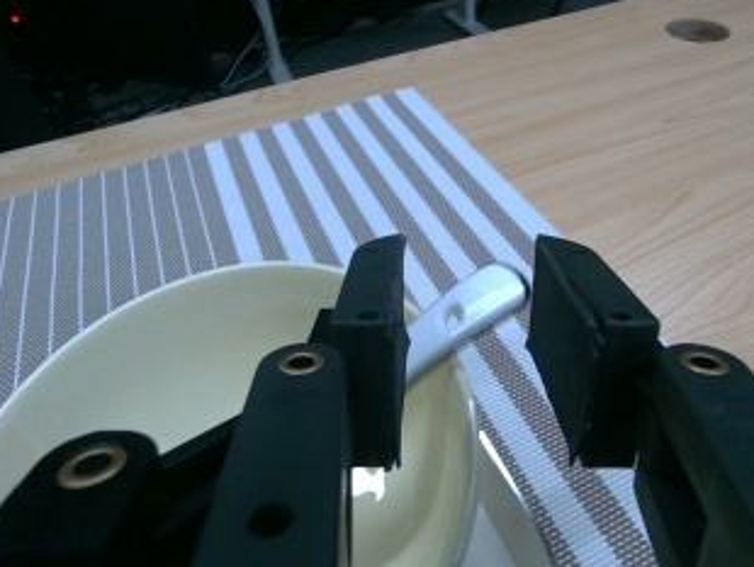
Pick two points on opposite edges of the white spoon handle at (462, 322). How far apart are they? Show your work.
Real size ≈ 1.3 cm
Endpoints: (443, 296), (473, 338)
Size in pixels = √((473 − 443)² + (338 − 296)²) = 52 px
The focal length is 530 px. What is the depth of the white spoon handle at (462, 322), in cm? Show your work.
Distance from the camera = focal length × real size / size in pixels = 530 × 1.3 / 52 = 13.2 cm
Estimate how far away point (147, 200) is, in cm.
30.6
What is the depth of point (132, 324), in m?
0.156
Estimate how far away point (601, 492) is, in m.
0.176
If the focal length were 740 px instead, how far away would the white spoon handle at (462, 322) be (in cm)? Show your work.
Distance from the camera = focal length × real size / size in pixels = 740 × 1.3 / 52 = 18.5 cm
